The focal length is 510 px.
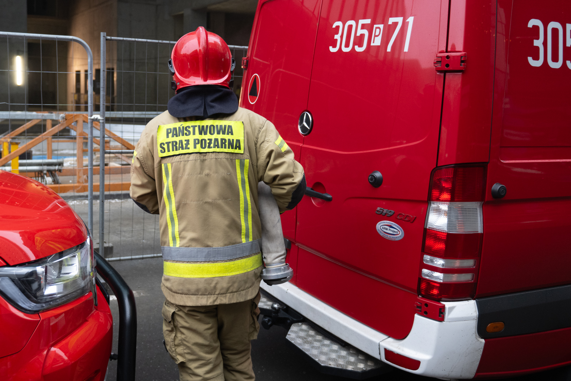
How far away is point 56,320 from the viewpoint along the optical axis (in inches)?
68.4

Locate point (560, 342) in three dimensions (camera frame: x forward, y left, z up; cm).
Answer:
(248, -134, -74)

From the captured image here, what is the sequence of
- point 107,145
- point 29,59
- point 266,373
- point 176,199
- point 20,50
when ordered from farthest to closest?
point 29,59 → point 20,50 → point 107,145 → point 266,373 → point 176,199

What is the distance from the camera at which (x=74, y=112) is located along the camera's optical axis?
22.6 feet

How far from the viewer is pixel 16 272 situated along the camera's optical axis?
5.49 ft

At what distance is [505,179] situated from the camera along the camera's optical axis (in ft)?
7.19

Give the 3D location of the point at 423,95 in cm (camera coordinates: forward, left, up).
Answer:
(218, -59, 41)

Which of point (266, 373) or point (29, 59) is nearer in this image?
point (266, 373)

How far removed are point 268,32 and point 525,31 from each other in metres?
1.55

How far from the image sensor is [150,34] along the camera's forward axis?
66.8 feet

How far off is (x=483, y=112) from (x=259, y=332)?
2311mm

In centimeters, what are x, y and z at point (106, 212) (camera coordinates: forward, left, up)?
(720, 253, -31)

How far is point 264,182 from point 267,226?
0.67 feet

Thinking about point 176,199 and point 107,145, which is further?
point 107,145

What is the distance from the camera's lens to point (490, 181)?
215 centimetres

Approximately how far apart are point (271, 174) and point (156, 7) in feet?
66.2

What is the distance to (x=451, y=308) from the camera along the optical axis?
2174 mm

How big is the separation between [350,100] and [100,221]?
2866 millimetres

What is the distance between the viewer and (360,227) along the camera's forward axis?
2514 millimetres

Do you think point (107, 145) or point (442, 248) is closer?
point (442, 248)

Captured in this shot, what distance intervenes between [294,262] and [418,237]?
101cm

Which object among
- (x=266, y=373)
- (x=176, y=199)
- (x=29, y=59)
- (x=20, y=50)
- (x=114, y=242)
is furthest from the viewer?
(x=29, y=59)

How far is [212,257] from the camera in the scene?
2.08m
